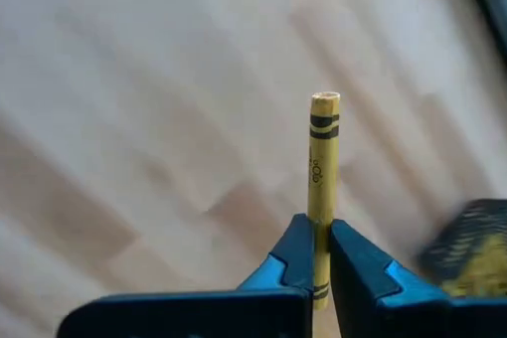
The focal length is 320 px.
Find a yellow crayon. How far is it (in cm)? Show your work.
Pixel: (320, 167)
Endpoints: (320, 309), (325, 93)
Size in pixels = √((325 - 320)² + (309 - 93)²) = 216 px
Physical size ≈ 6.5 cm
Depth = focal length · physical size / size in pixels = 320 · 6.5 / 216 = 9.6 cm
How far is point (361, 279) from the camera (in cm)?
6.7
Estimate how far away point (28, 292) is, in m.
0.204
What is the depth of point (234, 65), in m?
0.218
